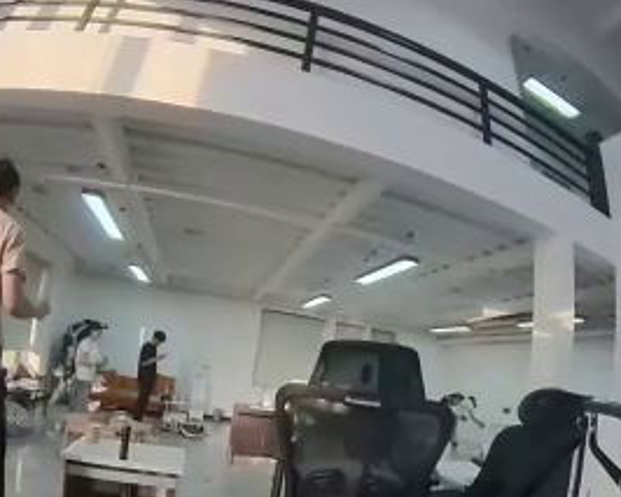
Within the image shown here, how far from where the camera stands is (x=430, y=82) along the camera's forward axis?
2851mm

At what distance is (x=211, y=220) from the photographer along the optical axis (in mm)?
3989

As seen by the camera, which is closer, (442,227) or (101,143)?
(101,143)

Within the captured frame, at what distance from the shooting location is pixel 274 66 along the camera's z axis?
2.167 meters

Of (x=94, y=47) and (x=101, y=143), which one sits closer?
(x=94, y=47)

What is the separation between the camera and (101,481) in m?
1.405

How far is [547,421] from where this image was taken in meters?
1.038

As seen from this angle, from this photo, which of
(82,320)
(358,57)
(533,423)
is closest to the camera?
(533,423)

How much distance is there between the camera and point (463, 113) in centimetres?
289.2

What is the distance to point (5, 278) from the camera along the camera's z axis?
3.395 feet

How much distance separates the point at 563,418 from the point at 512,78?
3.637 m

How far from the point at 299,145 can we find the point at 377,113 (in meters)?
0.546

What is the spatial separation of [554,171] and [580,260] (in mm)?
856

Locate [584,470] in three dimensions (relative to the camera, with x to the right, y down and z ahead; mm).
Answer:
(1581, 1115, 1451)

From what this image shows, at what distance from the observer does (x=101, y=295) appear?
14.926ft

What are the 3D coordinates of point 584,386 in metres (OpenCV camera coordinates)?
(4.209, 1.812, 4.377)

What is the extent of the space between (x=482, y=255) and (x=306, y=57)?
284.4 cm

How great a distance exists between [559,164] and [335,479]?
3.780 meters

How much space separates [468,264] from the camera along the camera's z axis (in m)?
4.120

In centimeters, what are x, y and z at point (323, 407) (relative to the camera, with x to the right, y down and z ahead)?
(4.2, 44.2, 92.0)

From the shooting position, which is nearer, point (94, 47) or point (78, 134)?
point (94, 47)

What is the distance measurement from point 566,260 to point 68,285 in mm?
5874

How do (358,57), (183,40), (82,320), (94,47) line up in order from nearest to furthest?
(94,47), (183,40), (358,57), (82,320)
